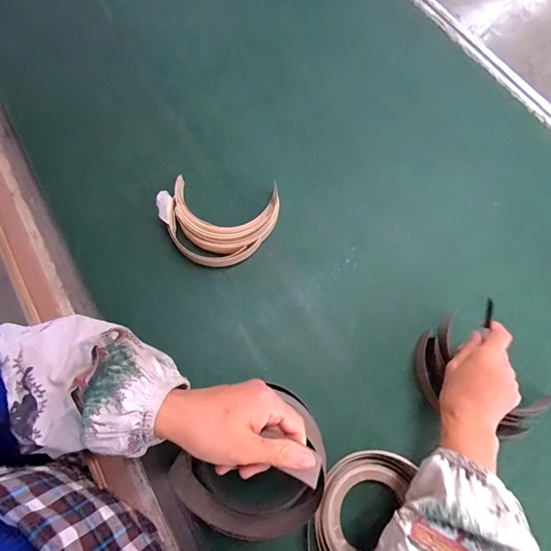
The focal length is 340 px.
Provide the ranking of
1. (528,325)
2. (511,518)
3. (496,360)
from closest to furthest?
(511,518) → (496,360) → (528,325)

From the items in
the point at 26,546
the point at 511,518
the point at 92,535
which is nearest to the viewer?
the point at 26,546

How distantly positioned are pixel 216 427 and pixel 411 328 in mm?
327

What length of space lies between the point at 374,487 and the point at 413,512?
0.385 feet

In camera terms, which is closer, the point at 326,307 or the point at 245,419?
the point at 245,419

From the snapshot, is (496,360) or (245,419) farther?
(496,360)

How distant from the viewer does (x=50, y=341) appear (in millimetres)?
309

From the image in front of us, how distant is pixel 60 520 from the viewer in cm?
22.6

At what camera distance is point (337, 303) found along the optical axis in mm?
499

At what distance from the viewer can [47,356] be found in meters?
0.298

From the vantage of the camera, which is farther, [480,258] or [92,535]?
[480,258]

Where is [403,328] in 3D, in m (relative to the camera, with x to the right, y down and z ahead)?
(0.181, 0.075, 0.484)

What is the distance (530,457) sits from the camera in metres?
0.421

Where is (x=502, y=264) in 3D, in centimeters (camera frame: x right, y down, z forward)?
(34.3, -1.7, 51.9)

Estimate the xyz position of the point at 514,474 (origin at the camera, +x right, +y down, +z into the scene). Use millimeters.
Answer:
(287, 239, 412)

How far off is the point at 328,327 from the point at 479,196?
327mm

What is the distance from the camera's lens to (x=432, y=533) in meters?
0.289

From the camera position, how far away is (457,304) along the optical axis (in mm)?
493

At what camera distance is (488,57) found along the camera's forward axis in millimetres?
673

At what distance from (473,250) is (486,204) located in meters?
0.083

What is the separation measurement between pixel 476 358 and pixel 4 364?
1.507 feet

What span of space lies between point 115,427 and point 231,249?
28.8cm

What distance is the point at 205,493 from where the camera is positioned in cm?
38.0
